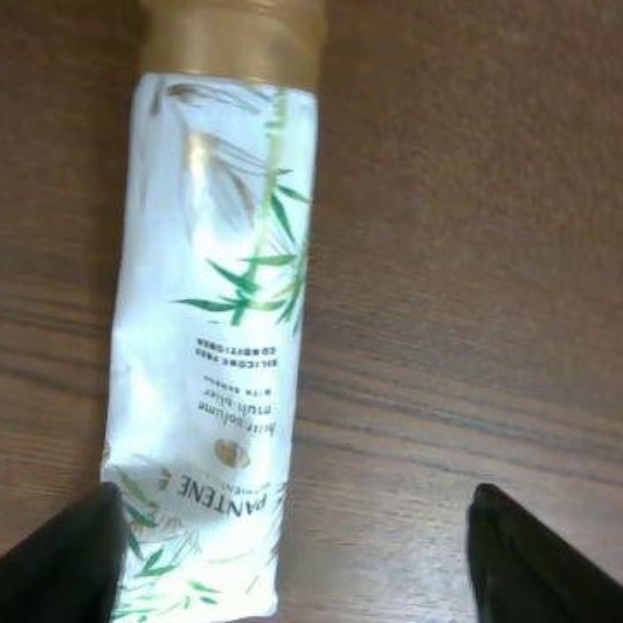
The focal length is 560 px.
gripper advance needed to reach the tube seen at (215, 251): 6.4 cm
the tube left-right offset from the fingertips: 1.9 cm left
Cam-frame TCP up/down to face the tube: up
